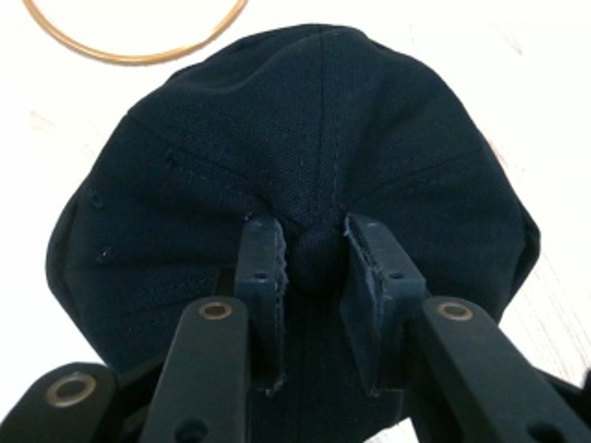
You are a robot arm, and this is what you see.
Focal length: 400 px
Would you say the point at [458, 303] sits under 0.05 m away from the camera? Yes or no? No
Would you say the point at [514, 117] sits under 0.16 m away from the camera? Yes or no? No
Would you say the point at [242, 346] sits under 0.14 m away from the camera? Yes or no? Yes
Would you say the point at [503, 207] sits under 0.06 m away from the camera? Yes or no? No
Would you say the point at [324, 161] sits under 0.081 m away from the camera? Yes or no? No
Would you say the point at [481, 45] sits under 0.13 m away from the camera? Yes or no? No
